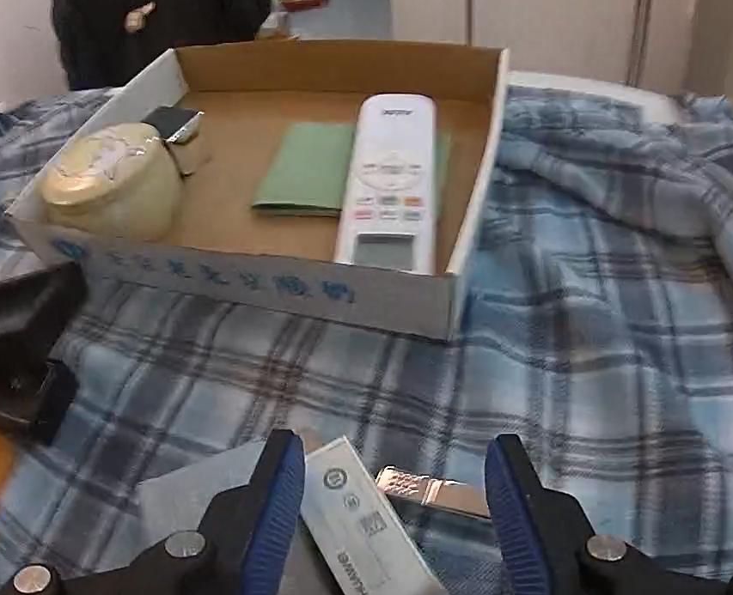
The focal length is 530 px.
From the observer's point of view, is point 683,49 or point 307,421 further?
point 683,49

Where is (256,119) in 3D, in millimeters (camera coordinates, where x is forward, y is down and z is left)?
(328, -116, 73)

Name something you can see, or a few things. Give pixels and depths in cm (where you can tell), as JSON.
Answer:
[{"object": "metal clip", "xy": [435, 494], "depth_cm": 16.2}, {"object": "cardboard box", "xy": [478, 185]}, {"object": "white remote", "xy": [396, 180], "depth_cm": 24.1}, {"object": "round cream tin", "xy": [108, 180], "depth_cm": 22.8}, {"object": "black square frame case", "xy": [5, 330], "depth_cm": 18.2}, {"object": "grey flat box", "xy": [220, 485]}]

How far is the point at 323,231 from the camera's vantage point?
0.832 feet

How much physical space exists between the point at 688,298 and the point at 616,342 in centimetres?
5.9

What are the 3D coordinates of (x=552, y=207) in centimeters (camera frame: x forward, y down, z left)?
(25.7, -4.7, -9.5)

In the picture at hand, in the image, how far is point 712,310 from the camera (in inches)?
7.85

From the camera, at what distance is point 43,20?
1.540 meters

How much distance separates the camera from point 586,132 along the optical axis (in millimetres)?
276

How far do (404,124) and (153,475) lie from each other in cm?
20.8

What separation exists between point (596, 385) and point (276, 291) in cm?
12.9

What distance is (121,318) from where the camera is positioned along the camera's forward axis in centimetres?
23.1

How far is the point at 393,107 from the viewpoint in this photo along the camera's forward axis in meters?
0.281

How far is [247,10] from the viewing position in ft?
4.223

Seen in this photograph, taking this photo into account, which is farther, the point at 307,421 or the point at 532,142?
the point at 532,142

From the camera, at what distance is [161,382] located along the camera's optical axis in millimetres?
205

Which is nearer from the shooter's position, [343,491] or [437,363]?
[343,491]

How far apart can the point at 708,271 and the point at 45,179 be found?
350 mm
